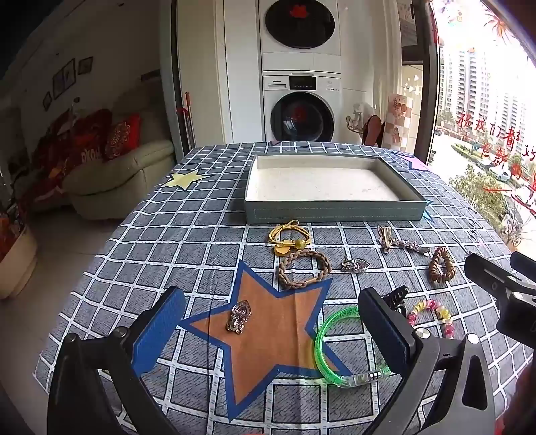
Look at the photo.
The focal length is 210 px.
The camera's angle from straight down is 55°.
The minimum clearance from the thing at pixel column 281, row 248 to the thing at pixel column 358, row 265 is 47 mm.
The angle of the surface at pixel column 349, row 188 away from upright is 89°.
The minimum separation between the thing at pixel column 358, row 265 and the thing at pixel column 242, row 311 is 108 mm.
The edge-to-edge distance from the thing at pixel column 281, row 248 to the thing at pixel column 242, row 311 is 72 mm.
